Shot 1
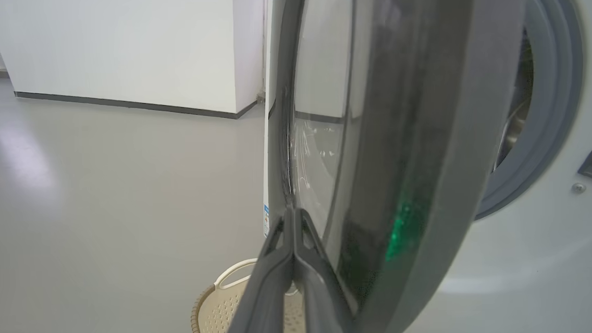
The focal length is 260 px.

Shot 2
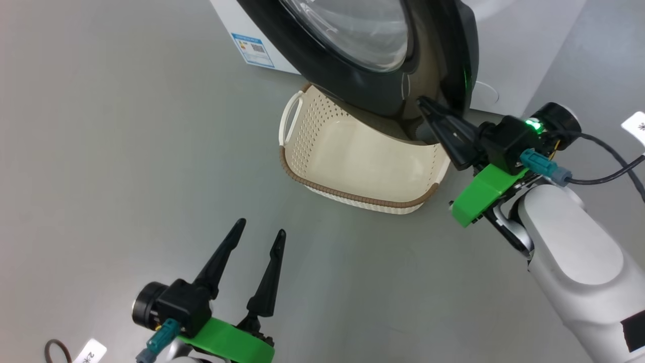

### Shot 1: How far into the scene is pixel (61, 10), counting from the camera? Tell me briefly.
About 1.36 meters from the camera.

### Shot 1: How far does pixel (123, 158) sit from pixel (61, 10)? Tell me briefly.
Straight line: 1.16 meters.

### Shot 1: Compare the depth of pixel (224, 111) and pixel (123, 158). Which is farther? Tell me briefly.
Looks like pixel (224, 111).

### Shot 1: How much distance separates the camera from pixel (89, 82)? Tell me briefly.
Depth: 1.53 meters.

